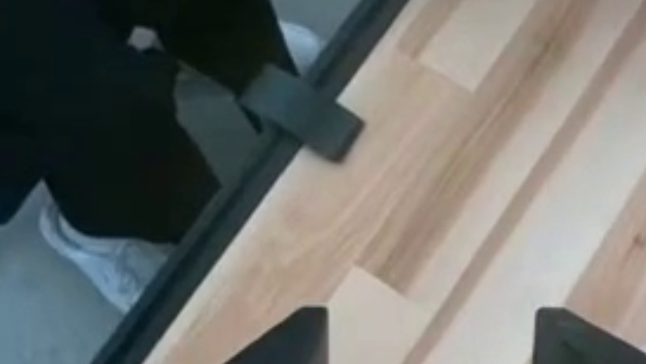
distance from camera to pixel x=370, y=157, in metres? Roughly 0.370 metres.
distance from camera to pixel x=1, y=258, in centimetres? Approximately 127.7 centimetres.
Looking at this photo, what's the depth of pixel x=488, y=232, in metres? 0.350 metres.
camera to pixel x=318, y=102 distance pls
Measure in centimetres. Roughly 37.3 centimetres.
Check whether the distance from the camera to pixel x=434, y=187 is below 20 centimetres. No
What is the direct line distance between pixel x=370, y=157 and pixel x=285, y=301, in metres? Looks like 0.079 metres.
